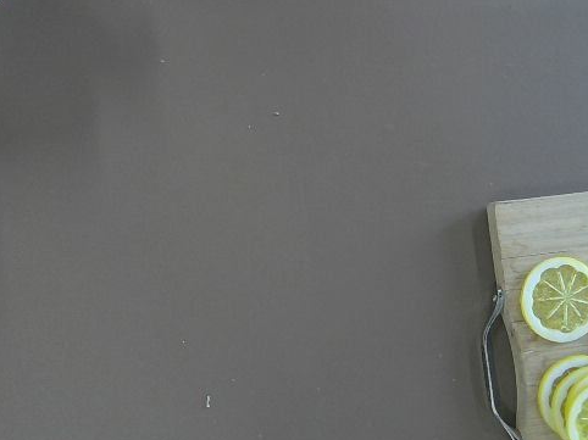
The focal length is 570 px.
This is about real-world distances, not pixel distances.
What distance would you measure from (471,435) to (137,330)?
0.244m

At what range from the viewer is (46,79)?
40.7 cm

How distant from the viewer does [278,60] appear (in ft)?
1.351

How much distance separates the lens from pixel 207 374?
0.398 meters

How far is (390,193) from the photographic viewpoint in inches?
16.06

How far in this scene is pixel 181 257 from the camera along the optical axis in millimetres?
402

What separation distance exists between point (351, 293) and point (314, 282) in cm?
2.8

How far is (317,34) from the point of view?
1.356 feet

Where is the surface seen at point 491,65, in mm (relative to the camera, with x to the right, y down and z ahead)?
(148, -116, 415)

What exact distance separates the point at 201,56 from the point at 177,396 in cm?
23.9

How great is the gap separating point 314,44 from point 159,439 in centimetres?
29.7

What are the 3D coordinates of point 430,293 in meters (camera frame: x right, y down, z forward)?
(0.097, 0.052, 0.404)

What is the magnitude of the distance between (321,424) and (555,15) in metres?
0.350

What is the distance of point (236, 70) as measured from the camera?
41.1 cm

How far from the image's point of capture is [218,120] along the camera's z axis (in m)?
0.408

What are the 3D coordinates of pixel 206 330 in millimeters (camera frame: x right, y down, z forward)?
(-60, 76, 400)

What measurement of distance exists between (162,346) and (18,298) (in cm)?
10.3

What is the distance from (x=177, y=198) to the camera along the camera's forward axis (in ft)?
1.327
